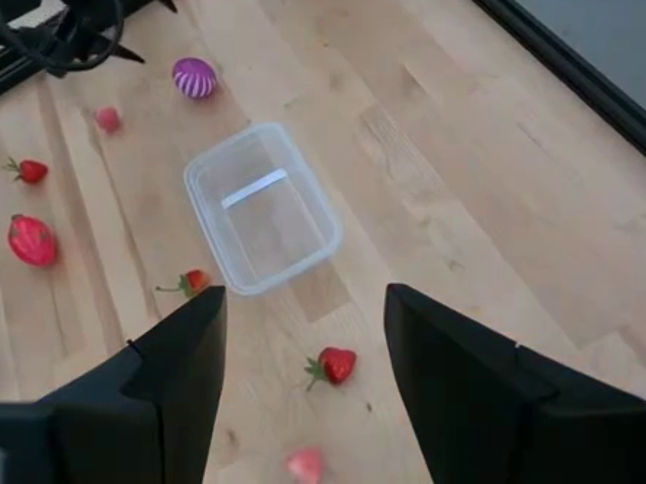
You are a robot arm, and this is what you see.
Question: Splitting the photo down the middle, which half would be wrong to throw away if the magenta white-striped ball is needed, right or left?
Answer: left

Question: In the camera's image, would moving the tiny red strawberry located at (333, 367) straight to the right head it toward the bigger red strawberry located at (31, 240)?
Answer: no

Question: In image terms, which way, left or right, should the gripper shift to go from the bigger red strawberry located at (31, 240) over to the magenta white-striped ball?
Answer: right

